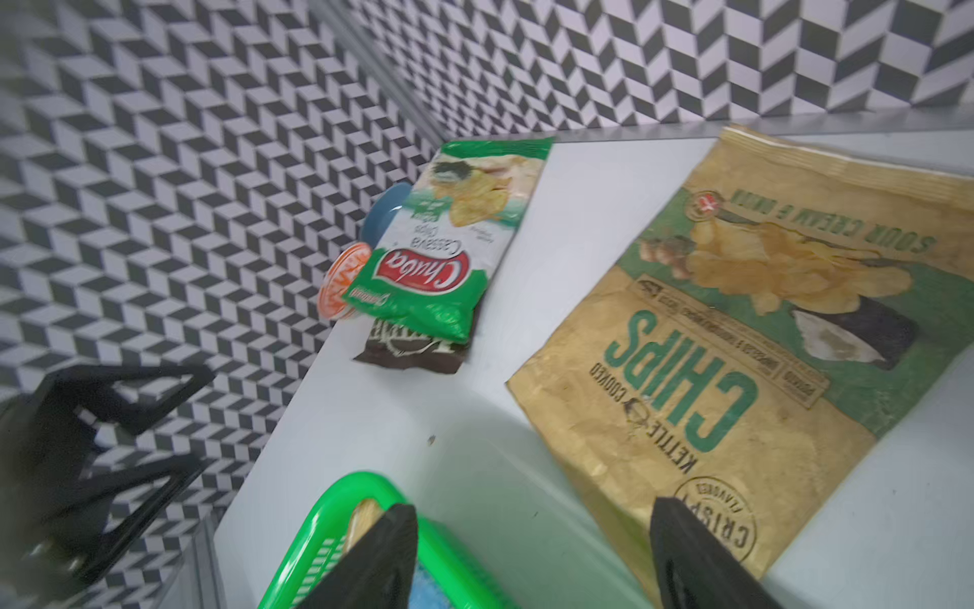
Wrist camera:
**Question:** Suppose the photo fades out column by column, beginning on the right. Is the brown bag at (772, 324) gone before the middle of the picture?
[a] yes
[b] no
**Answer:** [a]

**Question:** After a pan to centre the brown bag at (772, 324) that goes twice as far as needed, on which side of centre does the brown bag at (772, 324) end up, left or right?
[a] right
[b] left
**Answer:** [b]

